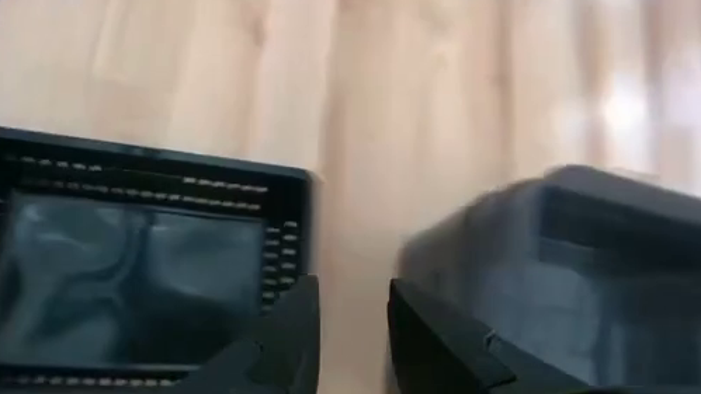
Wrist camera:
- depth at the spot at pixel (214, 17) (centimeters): 26.8
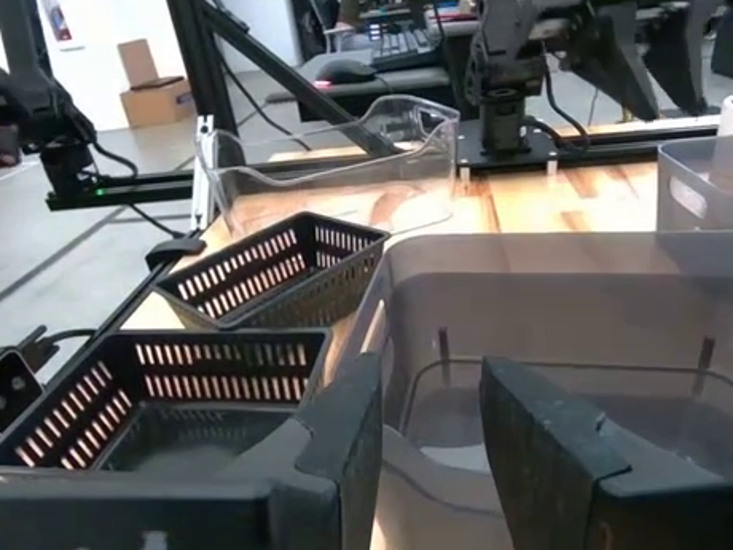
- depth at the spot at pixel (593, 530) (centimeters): 6.1
